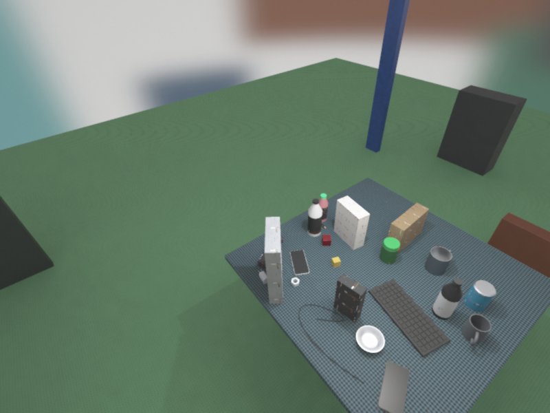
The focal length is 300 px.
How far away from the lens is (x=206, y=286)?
215.8 centimetres

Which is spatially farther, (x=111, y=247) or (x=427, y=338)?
(x=111, y=247)

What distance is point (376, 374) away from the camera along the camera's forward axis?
1.032 metres

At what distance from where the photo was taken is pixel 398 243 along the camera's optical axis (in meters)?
1.336

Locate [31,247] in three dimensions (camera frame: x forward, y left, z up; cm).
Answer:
(219.3, 175.6, -29.6)

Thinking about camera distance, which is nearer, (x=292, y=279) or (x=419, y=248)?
(x=292, y=279)

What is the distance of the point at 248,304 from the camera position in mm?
2028

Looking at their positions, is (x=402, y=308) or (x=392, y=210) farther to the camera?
(x=392, y=210)

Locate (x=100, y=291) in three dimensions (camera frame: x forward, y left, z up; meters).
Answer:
(2.164, 1.247, -0.605)

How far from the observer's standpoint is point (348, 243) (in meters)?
1.478

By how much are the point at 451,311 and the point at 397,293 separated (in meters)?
0.195

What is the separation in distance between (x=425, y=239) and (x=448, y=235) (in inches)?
4.92

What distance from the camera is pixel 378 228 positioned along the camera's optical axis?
5.130ft

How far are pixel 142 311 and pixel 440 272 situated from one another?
1.798 m

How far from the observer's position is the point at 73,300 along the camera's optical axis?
2.116m

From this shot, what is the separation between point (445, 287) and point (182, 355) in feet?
4.834

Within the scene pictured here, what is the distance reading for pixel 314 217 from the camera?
145.7 cm
